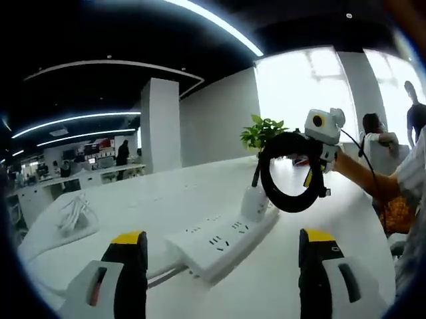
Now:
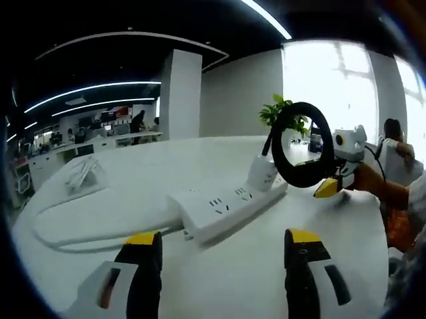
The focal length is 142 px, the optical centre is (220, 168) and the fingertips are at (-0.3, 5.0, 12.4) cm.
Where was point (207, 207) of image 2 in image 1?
[208, 246]
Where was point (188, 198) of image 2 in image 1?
[187, 240]
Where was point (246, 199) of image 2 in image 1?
[243, 231]
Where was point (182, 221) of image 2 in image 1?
[185, 263]
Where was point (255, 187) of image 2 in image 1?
[249, 218]
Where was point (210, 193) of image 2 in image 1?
[208, 231]
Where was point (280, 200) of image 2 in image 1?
[275, 224]
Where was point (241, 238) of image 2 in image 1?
[244, 269]
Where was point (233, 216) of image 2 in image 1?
[234, 250]
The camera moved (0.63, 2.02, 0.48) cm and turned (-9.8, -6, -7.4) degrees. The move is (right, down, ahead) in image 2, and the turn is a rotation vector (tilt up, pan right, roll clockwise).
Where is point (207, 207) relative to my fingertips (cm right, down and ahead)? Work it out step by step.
Same point in image 1: (208, 246)
Lens distortion: too large to triangulate
Estimated depth ≈ 16.4 cm
Right of the camera ≈ -1.5 cm
Down from the camera ≈ 4.7 cm
From the fingertips = (right, down, depth) − fingertips = (-1.5, 4.7, 16.4) − (-0.3, 5.0, 12.4) = (-1.2, -0.3, 4.0) cm
Would the fingertips close on that exact spot? no
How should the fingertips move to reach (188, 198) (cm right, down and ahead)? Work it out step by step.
Same point in image 1: (187, 240)
Lens distortion: too large to triangulate
Estimated depth ≈ 17.7 cm
Right of the camera ≈ -4.2 cm
Down from the camera ≈ 3.9 cm
From the fingertips = (right, down, depth) − fingertips = (-4.2, 3.9, 17.7) − (-0.3, 5.0, 12.4) = (-3.9, -1.1, 5.3) cm
Would the fingertips close on that exact spot? no
